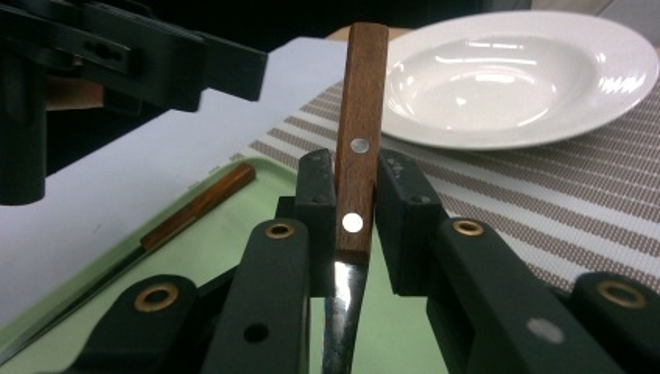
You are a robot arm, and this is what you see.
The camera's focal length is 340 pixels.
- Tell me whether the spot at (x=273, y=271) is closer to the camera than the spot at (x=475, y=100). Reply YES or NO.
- YES
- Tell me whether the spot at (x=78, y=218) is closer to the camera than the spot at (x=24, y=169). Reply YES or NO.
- NO
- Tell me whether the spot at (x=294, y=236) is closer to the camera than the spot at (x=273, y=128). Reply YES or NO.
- YES
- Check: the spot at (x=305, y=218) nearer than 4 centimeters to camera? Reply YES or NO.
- NO
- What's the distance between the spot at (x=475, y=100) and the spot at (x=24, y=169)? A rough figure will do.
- 30 centimeters
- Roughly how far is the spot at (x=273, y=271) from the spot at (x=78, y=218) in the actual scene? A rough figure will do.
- 32 centimeters
